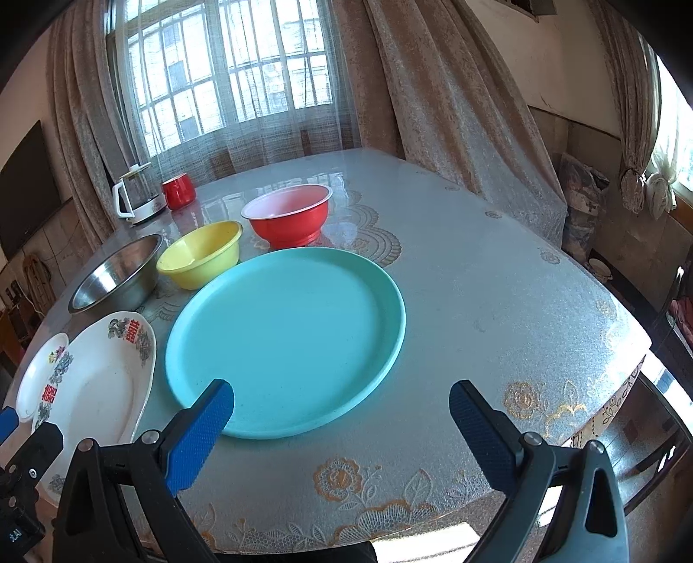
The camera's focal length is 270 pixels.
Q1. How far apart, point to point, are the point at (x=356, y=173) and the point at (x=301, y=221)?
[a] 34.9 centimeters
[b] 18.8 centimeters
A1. a

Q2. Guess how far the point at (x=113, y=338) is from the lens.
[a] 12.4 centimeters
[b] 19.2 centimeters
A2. b

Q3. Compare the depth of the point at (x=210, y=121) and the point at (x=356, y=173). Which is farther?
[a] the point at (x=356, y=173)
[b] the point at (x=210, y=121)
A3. b

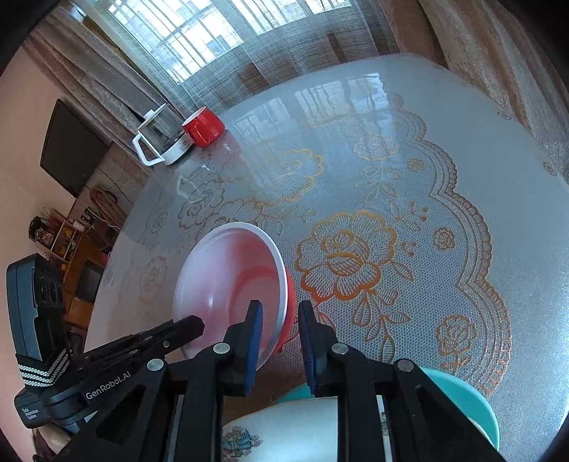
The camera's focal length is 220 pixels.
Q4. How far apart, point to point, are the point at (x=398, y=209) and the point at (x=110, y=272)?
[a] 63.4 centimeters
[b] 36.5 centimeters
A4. a

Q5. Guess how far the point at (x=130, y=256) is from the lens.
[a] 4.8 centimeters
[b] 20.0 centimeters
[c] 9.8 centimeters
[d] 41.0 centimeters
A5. d

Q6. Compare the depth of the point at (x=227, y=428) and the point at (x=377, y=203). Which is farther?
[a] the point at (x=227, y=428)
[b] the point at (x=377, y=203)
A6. b

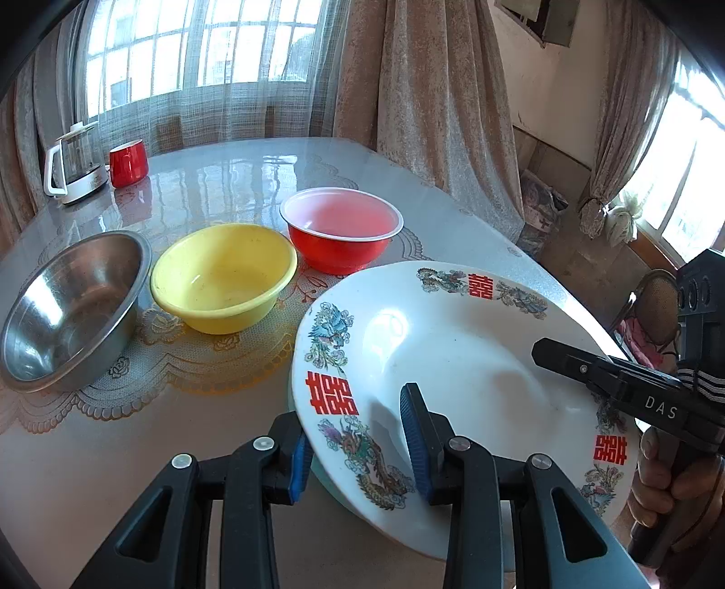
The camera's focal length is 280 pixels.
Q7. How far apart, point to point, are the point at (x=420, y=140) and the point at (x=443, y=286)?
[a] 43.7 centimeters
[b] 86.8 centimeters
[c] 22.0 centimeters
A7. b

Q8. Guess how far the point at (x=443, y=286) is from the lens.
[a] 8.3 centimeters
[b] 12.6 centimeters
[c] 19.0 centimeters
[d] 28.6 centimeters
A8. c

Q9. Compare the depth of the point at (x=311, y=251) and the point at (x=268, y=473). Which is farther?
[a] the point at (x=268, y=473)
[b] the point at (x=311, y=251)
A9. b

